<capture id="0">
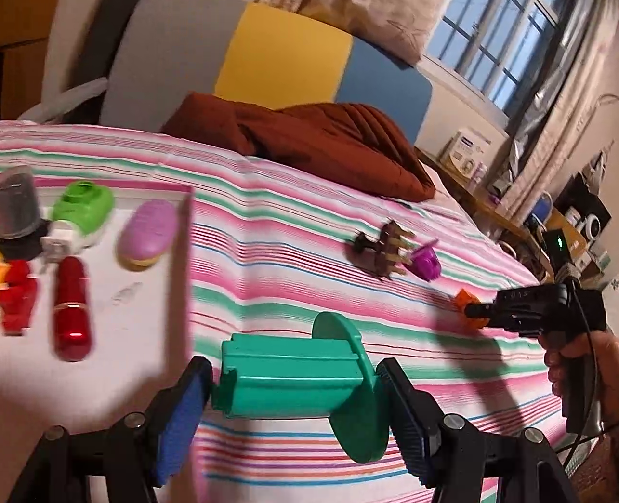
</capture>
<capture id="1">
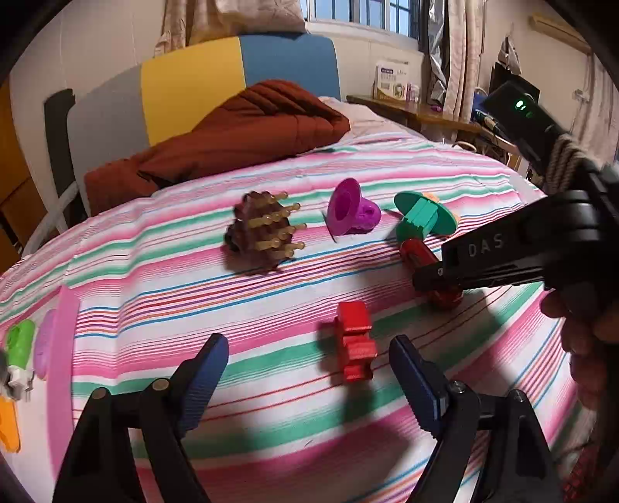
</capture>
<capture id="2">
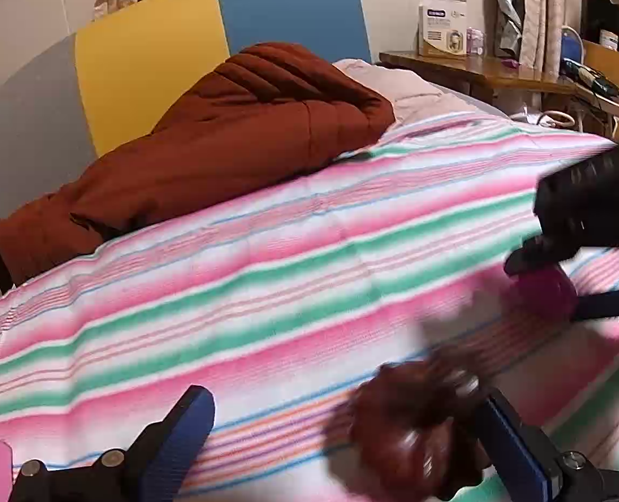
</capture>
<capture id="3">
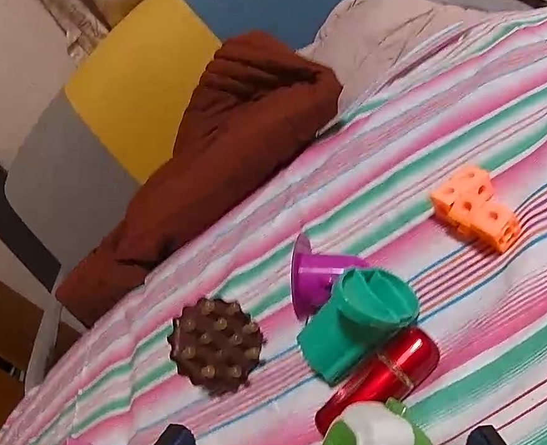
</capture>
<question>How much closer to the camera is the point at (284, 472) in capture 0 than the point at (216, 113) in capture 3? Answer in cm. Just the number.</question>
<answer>45.1</answer>
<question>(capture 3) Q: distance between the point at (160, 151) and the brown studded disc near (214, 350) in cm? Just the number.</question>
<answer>78.8</answer>
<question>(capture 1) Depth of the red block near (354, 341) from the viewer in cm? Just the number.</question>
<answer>12.2</answer>
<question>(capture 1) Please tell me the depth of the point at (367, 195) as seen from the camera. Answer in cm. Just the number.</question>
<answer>28.5</answer>
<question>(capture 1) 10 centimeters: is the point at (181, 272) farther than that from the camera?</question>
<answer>Yes</answer>
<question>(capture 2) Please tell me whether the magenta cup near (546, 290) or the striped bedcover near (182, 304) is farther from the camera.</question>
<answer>striped bedcover</answer>
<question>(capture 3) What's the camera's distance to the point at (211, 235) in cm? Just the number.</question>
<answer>42.7</answer>
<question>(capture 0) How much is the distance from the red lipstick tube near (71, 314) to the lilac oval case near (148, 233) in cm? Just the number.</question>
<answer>8.8</answer>
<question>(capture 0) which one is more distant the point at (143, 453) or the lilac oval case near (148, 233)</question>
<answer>lilac oval case near (148, 233)</answer>
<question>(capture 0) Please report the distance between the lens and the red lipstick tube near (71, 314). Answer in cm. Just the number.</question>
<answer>12.3</answer>
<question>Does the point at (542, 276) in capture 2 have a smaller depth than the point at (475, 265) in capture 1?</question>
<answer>No</answer>
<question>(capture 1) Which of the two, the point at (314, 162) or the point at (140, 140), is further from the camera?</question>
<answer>point at (140, 140)</answer>
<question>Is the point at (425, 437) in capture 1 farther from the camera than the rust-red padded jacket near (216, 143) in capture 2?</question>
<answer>No</answer>
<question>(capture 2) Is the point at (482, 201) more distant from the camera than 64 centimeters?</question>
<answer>No</answer>
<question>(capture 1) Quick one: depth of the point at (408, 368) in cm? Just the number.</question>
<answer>8.7</answer>
